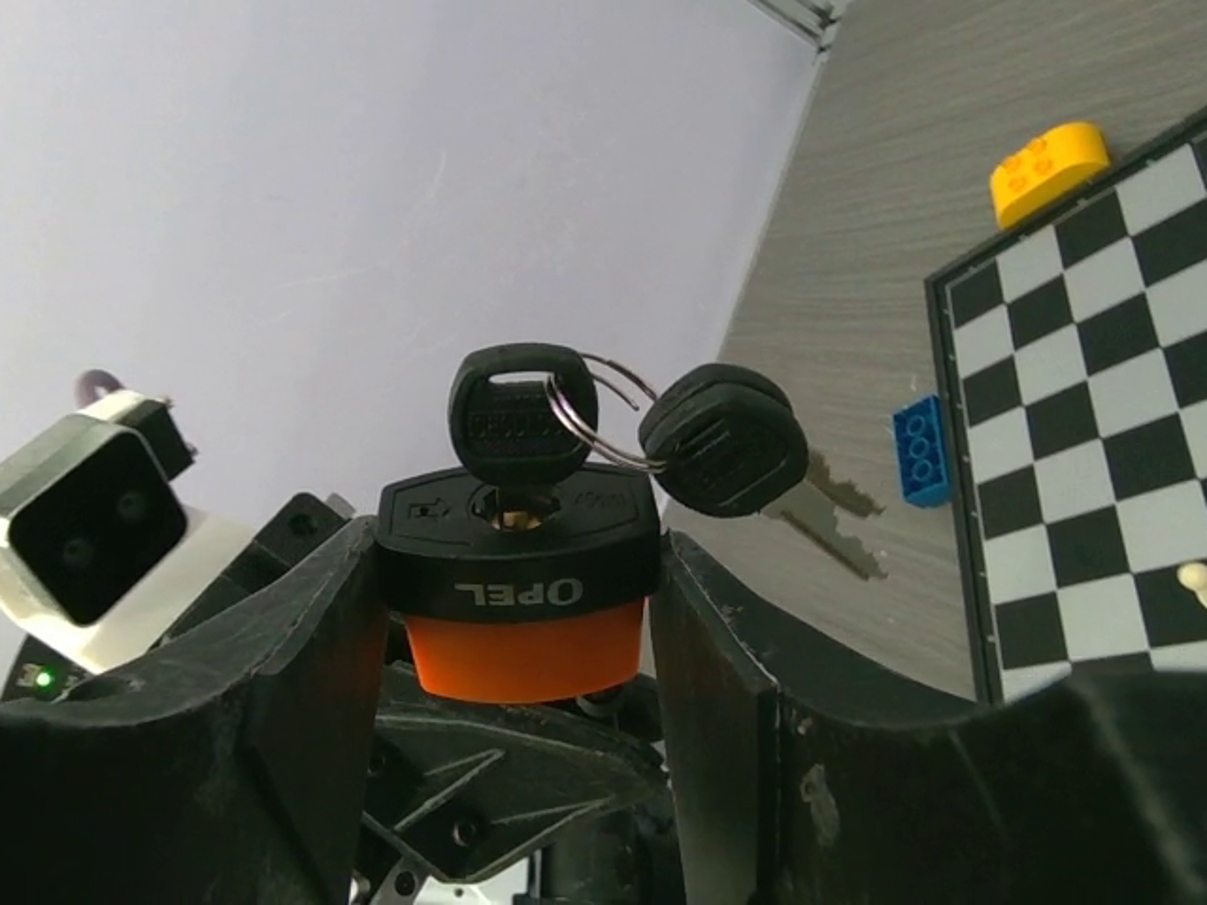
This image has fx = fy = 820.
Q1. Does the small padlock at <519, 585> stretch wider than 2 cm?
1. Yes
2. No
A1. 1.

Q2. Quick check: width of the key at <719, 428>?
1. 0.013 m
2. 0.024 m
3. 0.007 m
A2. 2.

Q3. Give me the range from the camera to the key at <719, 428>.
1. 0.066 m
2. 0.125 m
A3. 2.

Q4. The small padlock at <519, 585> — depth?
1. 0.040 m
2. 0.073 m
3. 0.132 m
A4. 3.

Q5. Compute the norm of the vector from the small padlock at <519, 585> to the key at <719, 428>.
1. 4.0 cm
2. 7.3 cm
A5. 1.

